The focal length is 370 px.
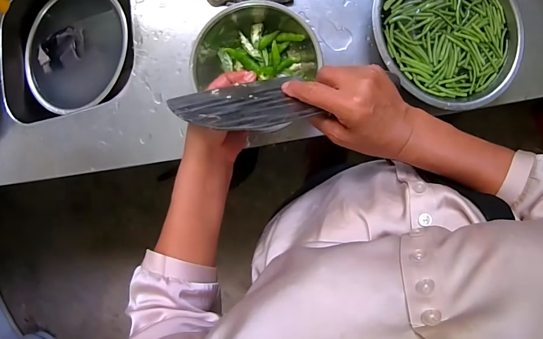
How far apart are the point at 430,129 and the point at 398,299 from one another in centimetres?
20.5

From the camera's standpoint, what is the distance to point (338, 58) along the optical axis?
21.72 inches

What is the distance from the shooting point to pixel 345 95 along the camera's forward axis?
1.041ft

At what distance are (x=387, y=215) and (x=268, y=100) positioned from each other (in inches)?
6.27

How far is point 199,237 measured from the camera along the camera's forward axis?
39.4 cm

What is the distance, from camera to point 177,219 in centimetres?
38.7

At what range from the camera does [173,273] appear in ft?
1.23

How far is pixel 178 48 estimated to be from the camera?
1.927ft

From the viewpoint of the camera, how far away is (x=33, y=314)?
1.54 meters

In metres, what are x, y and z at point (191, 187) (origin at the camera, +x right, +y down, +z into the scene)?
(-0.085, 0.021, 0.385)

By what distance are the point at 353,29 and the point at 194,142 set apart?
0.33m

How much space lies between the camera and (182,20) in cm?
58.5

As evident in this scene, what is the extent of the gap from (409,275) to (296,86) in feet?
0.70

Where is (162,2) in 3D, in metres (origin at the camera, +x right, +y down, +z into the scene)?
(-0.200, -0.291, 0.582)

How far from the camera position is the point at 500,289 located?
0.18 meters

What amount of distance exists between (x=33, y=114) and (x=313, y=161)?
36.48 inches

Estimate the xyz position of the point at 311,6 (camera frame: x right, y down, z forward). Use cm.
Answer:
(6.4, -26.5, 55.1)
